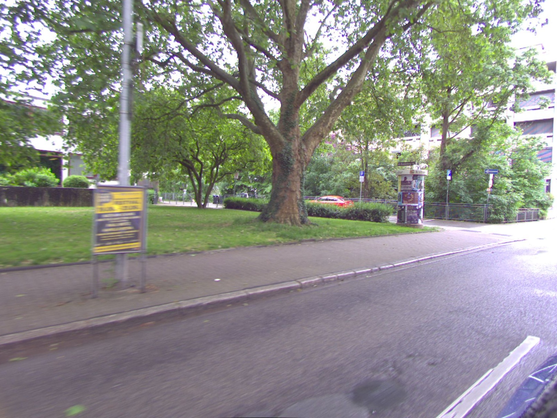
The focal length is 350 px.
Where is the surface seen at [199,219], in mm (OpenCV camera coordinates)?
(-3551, 458, 15460)

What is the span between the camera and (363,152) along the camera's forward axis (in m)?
33.2

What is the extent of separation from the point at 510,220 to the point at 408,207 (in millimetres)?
13969

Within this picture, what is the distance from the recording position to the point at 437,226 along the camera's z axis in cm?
1844

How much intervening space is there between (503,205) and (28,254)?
26.3 metres

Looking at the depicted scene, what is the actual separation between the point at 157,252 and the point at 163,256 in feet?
0.86

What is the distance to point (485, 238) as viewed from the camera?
14503 mm

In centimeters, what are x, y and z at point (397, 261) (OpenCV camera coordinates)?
(292, 123, 867)

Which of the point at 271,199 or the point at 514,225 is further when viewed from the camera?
the point at 514,225

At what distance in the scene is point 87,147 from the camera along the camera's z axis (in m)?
15.3

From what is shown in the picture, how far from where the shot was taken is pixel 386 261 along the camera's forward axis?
8.65 m

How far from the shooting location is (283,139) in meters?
12.4

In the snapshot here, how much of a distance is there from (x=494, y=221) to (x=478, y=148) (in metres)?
5.23

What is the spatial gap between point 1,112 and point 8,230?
16.6 ft

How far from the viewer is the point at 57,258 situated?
6.49m

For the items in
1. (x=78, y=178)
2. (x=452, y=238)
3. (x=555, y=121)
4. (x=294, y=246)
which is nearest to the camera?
(x=294, y=246)

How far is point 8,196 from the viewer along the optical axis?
20.6 metres

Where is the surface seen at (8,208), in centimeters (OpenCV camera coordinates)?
(-1384, -4, 1709)

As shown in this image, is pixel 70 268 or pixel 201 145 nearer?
pixel 70 268

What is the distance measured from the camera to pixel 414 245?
37.2 ft

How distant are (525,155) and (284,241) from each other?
94.3ft

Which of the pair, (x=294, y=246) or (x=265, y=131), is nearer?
(x=294, y=246)

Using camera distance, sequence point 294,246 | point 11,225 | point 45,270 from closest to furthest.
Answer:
point 45,270
point 294,246
point 11,225
